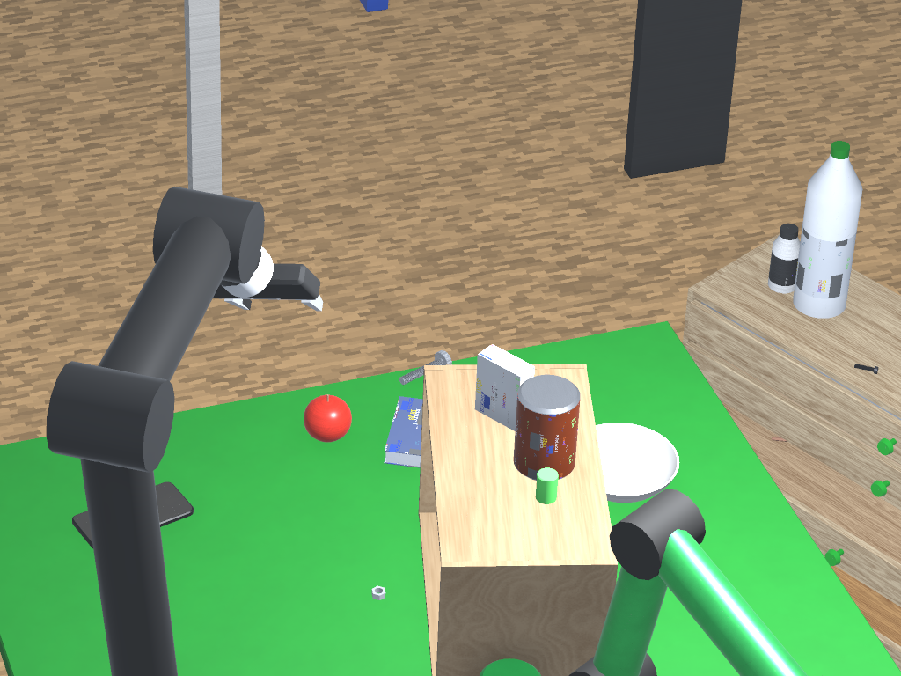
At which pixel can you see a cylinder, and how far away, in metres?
(546,486), 3.511 metres

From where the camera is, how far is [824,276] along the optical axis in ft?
16.027

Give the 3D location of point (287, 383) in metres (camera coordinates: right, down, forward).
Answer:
(-0.298, 0.083, 5.466)

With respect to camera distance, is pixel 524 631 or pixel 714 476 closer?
pixel 524 631

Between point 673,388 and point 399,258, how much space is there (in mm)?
1744

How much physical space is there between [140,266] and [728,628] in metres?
2.832

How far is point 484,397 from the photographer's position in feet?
11.950

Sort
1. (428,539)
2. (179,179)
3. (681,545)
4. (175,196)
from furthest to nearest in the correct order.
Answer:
(179,179), (428,539), (175,196), (681,545)

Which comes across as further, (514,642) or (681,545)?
(514,642)

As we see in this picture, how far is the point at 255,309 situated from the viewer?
564.2cm

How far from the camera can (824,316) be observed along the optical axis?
16.187 ft

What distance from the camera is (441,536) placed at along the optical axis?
3476mm

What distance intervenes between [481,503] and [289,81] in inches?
113.19

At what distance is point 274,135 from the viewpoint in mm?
6117

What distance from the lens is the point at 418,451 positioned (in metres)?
3.945

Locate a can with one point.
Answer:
(546, 425)

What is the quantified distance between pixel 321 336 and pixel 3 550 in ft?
6.028

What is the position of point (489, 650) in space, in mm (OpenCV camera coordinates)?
(46, 367, 3517)

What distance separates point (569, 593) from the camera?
11.385ft
